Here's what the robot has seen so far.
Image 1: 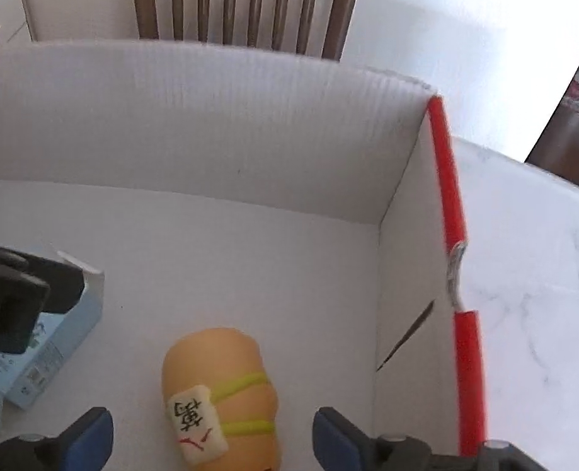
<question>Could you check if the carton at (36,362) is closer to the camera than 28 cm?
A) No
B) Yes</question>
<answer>B) Yes</answer>
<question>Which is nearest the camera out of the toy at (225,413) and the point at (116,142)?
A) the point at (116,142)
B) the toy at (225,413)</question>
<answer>B) the toy at (225,413)</answer>
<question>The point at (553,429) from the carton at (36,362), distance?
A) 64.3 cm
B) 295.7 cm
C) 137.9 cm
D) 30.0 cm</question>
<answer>D) 30.0 cm</answer>
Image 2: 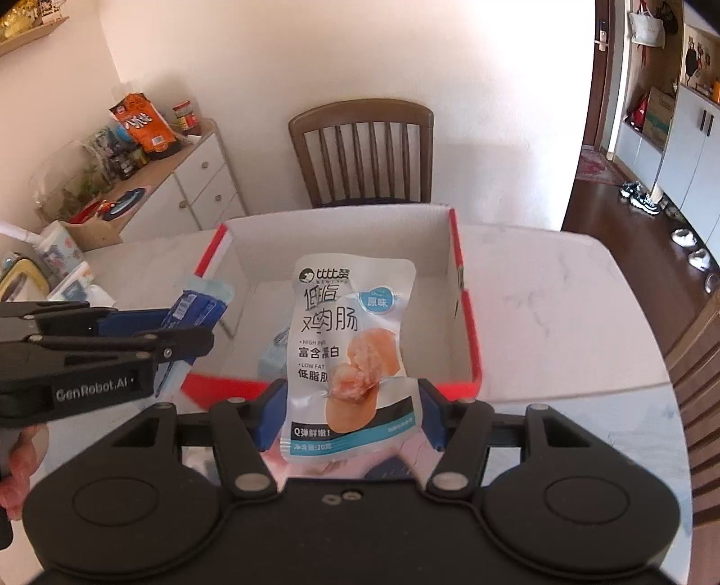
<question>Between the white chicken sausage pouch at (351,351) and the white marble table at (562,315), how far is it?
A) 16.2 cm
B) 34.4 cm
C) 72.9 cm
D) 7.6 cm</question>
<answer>B) 34.4 cm</answer>
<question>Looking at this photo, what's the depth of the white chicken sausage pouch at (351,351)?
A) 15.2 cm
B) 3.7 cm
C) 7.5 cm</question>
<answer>A) 15.2 cm</answer>
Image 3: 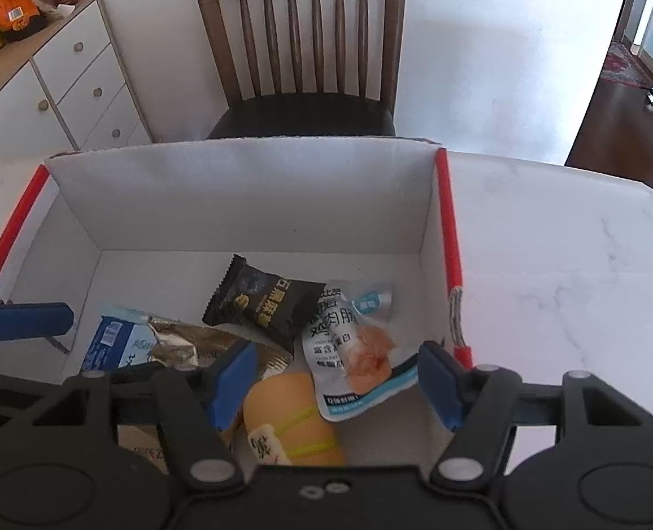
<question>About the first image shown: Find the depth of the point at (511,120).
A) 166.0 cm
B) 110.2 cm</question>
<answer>B) 110.2 cm</answer>
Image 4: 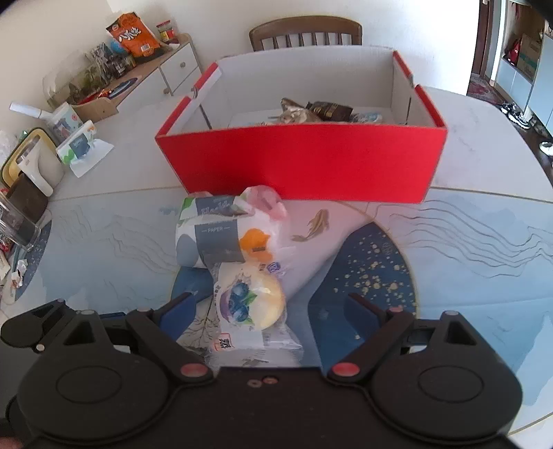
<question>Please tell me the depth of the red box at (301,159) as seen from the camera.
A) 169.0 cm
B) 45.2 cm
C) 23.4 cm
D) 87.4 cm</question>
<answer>C) 23.4 cm</answer>
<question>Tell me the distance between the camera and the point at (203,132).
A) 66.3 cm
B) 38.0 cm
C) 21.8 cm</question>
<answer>C) 21.8 cm</answer>
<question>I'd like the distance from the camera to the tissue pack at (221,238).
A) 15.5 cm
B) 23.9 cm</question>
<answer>B) 23.9 cm</answer>
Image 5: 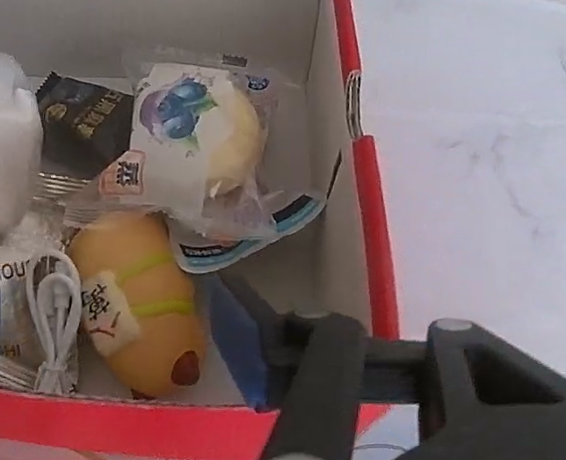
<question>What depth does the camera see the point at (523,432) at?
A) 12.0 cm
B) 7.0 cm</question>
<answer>B) 7.0 cm</answer>
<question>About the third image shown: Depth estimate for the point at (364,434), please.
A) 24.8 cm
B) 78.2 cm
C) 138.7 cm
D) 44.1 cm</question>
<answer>A) 24.8 cm</answer>
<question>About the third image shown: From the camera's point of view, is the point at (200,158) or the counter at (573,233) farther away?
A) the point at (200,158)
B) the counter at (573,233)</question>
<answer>B) the counter at (573,233)</answer>
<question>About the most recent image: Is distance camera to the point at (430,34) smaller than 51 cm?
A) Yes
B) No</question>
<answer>A) Yes</answer>
